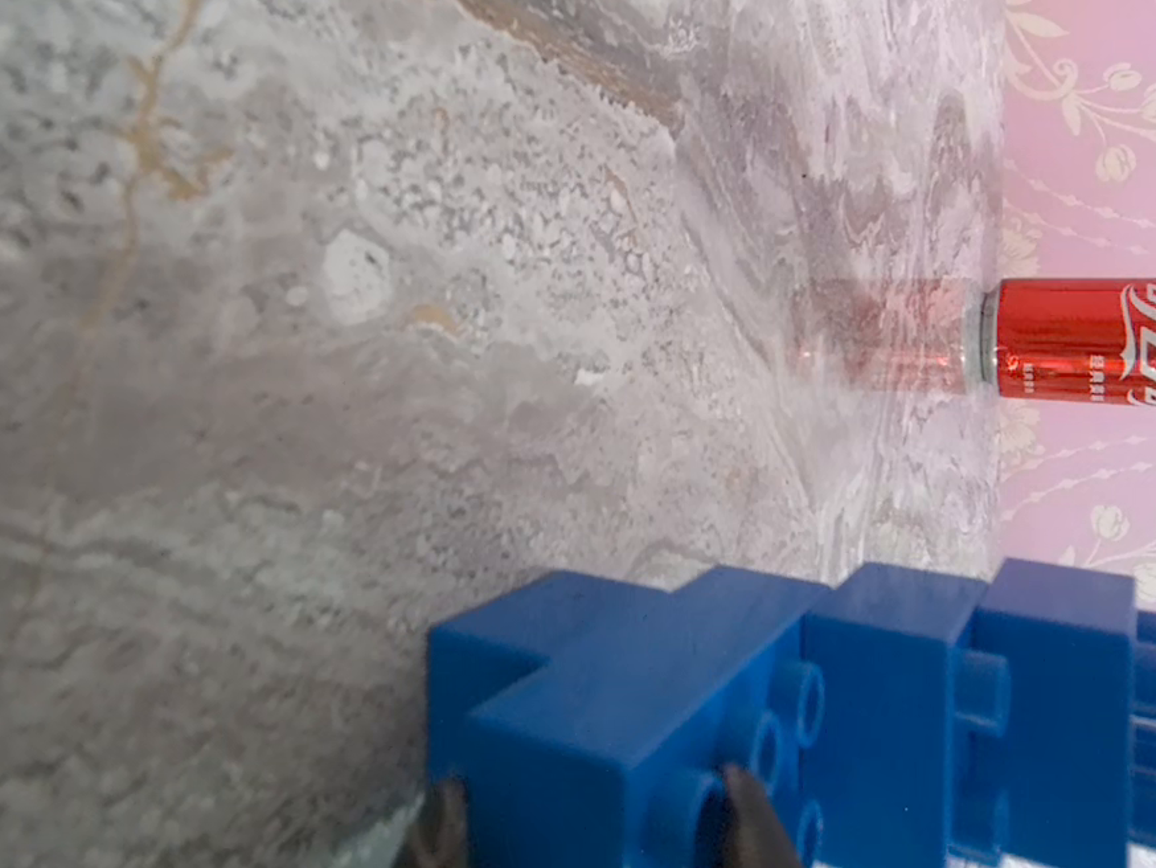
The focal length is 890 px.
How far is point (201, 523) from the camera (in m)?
0.087
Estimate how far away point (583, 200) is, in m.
0.145
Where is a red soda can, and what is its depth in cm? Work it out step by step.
Position in the image: (1113, 339)
Edge pixels: (1102, 403), (1107, 279)
Apparent span = √((1107 − 1102)² + (403 − 279)²) = 124 px
True span ≈ 6.3 cm
Distance from the camera = focal length × true span / apparent span = 890 × 6.3 / 124 = 45.2 cm
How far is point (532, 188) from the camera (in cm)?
13.3
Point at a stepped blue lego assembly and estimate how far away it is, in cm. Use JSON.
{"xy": [937, 713], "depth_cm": 11.2}
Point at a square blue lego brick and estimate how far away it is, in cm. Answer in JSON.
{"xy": [680, 686], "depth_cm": 9.8}
